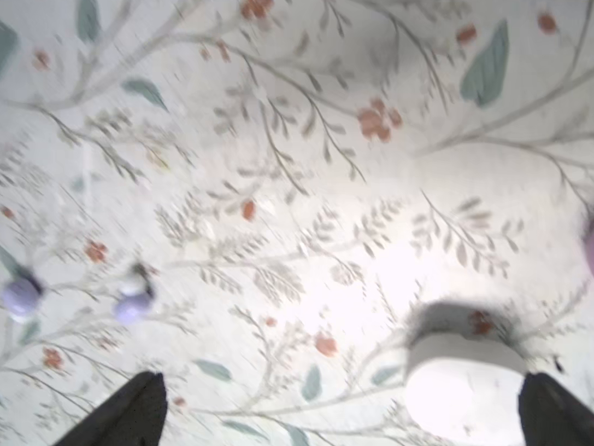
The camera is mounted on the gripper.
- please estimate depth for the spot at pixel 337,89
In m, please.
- It's about 0.164 meters away.
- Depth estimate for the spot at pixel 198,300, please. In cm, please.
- Around 22.5 centimeters.
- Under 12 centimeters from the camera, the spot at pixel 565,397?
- Yes
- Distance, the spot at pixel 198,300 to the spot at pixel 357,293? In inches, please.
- Best guess: 3.6 inches.
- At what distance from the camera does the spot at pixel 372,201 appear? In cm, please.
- Its depth is about 17.5 centimeters.
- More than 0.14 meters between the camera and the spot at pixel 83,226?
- Yes
